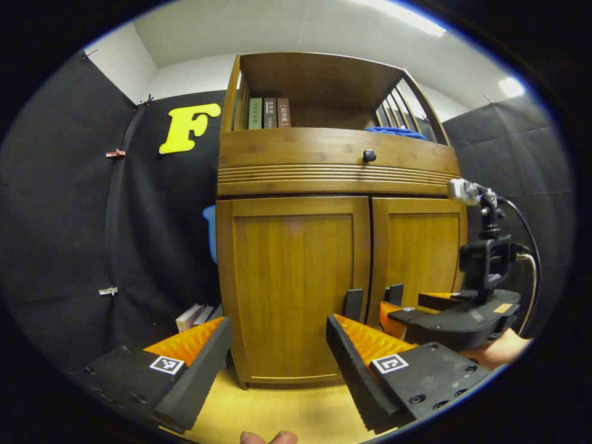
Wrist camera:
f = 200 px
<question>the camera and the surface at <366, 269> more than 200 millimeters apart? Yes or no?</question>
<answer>no</answer>
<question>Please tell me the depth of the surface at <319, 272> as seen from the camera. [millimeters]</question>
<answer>It's roughly 118 millimeters from the lens.</answer>
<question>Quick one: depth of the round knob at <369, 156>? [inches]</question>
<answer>4.5 inches from the camera.</answer>
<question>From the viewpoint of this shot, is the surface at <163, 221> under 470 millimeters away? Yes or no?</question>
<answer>yes</answer>
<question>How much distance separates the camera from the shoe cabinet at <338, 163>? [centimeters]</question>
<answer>Somewhere near 11.9 centimeters.</answer>
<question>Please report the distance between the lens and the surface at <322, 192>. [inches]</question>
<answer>4.7 inches, roughly.</answer>
